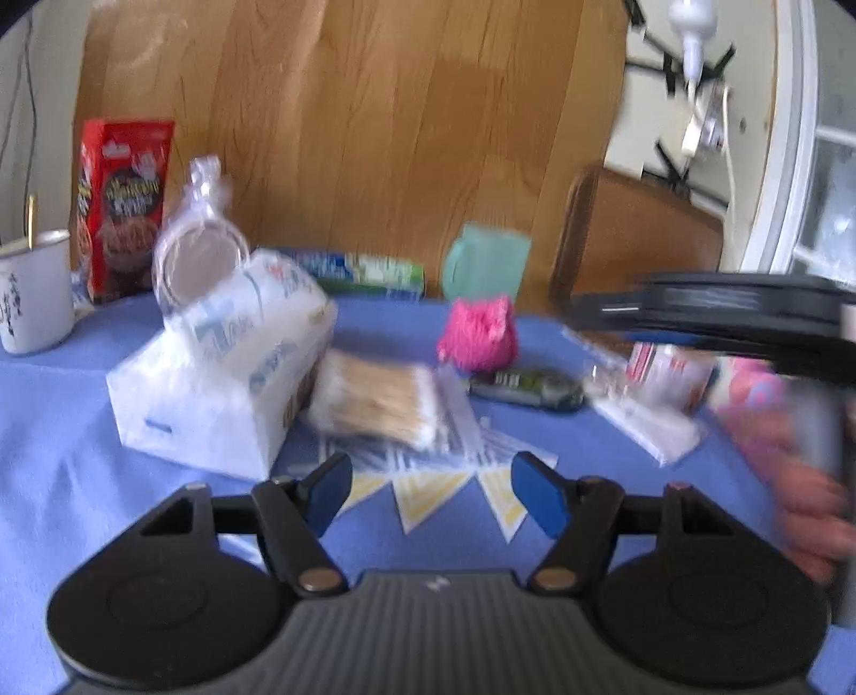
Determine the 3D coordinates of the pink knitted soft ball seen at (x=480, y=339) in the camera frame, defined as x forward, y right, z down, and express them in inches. (11.0, 1.2, -0.8)
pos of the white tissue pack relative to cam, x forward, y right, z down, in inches (5.7, -3.6, 0.5)
